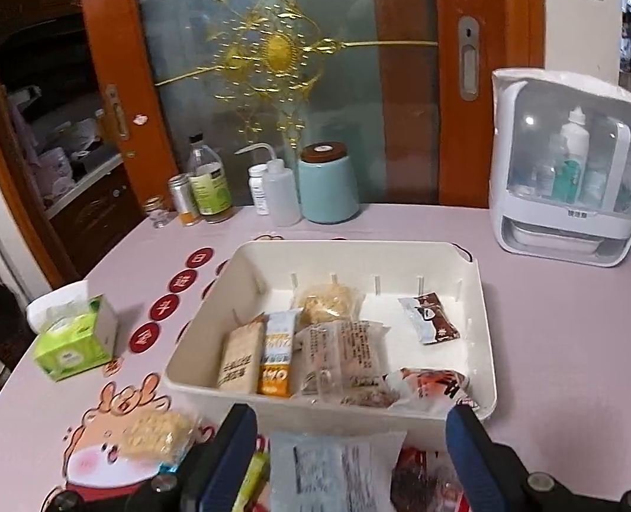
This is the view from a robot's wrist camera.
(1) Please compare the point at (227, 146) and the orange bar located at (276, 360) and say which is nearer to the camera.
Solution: the orange bar located at (276, 360)
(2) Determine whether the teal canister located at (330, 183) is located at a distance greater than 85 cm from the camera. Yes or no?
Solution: no
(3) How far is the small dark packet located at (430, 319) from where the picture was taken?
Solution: 42.3 cm
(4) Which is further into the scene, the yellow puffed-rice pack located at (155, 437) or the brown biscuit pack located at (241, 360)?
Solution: the brown biscuit pack
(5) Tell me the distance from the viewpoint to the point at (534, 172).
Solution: 45.8 cm
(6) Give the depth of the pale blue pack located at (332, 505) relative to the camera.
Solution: 24.0 cm
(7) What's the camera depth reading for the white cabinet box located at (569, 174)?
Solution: 44.1 cm
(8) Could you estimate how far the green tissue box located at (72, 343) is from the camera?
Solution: 43.1 cm
